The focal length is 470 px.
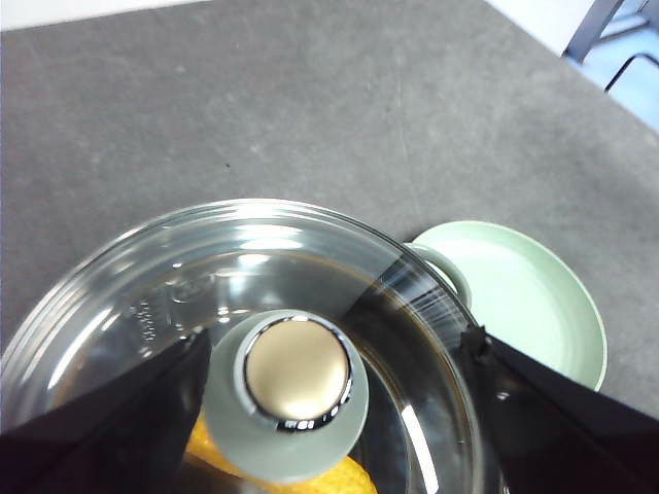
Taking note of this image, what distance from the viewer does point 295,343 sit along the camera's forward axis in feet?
0.60

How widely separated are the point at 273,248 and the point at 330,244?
0.116 feet

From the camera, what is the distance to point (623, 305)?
1.635 feet

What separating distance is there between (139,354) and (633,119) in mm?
774

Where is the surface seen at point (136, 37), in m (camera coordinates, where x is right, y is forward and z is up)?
(-0.249, 0.584, 0.262)

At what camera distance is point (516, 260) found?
49.0cm

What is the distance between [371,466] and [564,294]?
0.28 meters

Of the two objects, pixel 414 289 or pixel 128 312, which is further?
pixel 414 289

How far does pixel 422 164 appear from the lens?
563 millimetres

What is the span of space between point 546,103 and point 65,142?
2.081ft

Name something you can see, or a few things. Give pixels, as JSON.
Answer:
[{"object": "shut lid", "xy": [247, 309]}]

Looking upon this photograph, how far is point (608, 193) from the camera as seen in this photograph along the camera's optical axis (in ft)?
1.97

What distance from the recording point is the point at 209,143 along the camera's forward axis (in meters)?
0.51

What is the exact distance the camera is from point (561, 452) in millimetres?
86

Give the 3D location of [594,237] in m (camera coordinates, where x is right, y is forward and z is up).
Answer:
(0.301, 0.549, 0.012)

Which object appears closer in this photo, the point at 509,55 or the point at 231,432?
the point at 231,432

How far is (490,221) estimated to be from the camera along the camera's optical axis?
1.734 feet

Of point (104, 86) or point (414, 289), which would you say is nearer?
point (414, 289)
